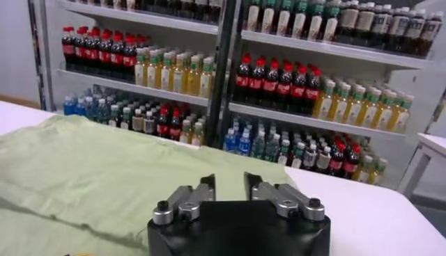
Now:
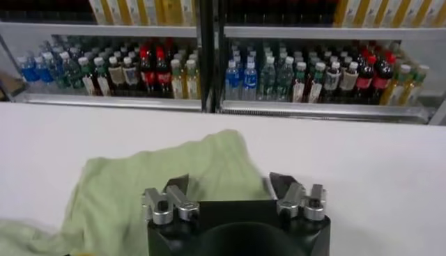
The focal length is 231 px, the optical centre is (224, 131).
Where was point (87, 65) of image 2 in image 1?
[116, 111]
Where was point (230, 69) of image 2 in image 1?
[228, 135]
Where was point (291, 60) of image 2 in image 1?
[278, 136]
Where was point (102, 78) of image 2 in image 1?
[124, 123]
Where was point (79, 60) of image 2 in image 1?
[112, 106]
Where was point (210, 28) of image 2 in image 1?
[218, 103]
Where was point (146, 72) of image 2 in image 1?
[161, 125]
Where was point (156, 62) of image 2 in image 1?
[171, 119]
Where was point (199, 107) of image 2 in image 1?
hidden
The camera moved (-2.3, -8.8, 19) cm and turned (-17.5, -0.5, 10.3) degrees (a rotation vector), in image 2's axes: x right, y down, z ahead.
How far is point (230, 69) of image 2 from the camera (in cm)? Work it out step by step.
Same point in image 1: (228, 135)
Lens distortion: small
Without the rotation = (228, 135) rotated by (17.5, 0.5, -10.3) degrees = (224, 62)
Shift in y = 62 - 69 = -7 px, too small to triangulate
Estimated depth ~ 101.1 cm
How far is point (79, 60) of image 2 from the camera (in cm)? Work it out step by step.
Same point in image 1: (112, 106)
Lens distortion: small
Without the rotation = (112, 106) rotated by (17.5, 0.5, -10.3) degrees = (97, 53)
Shift in x = 97 - 79 = 18 px
Pixels from centre = 97 - 224 = -127 px
Depth = (focal length * move right - pixels from centre * move ahead) / shift = (231 * (-2.3) - (-127) * 19) / 18 = (-531.3 - (-2413)) / 18 = 1881.7 / 18 = 104.5 cm
